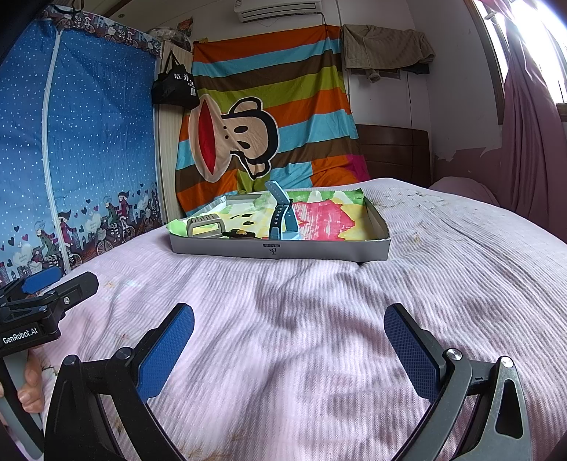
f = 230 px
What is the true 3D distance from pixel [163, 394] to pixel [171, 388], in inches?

0.4 inches

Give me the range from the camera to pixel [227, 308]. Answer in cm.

22.6 centimeters

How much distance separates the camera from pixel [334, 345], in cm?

16.5 centimeters

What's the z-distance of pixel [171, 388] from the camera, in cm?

12.2 centimeters

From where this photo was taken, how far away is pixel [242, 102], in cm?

153.2 centimeters

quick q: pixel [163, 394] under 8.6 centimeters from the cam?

no

